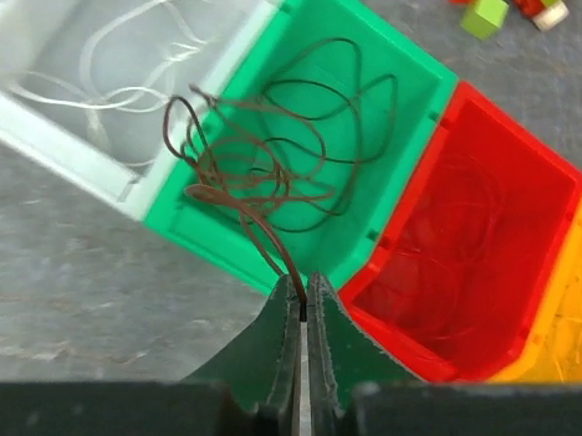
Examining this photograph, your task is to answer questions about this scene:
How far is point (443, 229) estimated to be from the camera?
0.411 metres

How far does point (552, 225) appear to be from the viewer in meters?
0.363

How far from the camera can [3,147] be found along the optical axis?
0.337m

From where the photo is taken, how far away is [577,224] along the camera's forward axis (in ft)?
1.184

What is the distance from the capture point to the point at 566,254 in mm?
354

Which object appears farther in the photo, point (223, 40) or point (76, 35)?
point (223, 40)

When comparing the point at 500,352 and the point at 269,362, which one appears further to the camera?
the point at 500,352

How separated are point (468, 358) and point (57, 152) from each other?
0.292 meters

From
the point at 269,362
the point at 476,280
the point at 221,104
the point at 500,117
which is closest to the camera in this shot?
the point at 269,362

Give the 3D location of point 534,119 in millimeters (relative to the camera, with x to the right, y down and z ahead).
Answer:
(213, -86, 461)

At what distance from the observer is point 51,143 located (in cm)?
30.8

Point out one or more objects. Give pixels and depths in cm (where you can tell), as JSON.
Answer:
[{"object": "green bin", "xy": [413, 66], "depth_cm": 34.4}, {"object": "dark brown cable", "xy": [251, 159]}]

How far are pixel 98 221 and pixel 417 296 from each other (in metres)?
0.231

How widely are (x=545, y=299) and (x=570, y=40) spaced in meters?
0.276

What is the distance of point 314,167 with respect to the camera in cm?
38.8

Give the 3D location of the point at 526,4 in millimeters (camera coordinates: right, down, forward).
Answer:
(202, -182, 450)

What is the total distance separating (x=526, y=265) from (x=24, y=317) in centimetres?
32.7

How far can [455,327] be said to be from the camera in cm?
39.6
